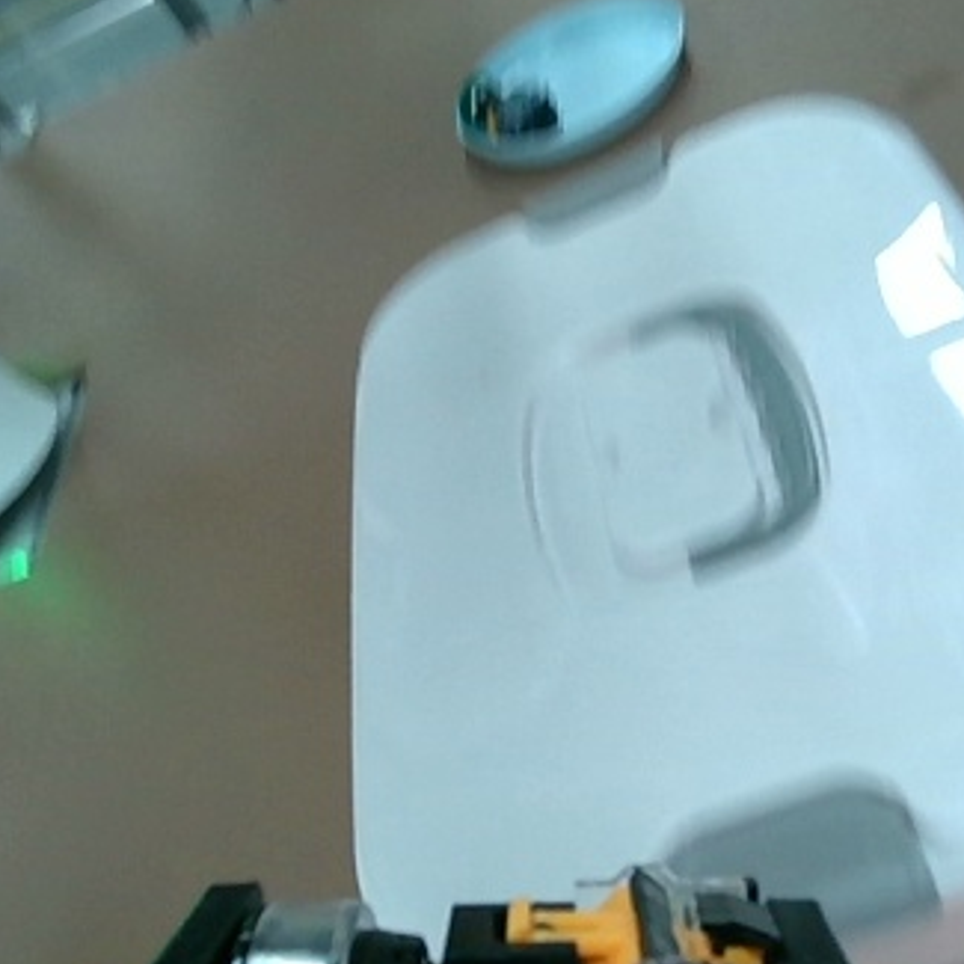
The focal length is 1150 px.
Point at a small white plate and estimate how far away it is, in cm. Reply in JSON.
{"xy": [582, 75], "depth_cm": 87.0}
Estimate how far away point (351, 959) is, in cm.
13.3
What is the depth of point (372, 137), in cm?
94.8
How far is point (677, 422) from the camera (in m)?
0.372
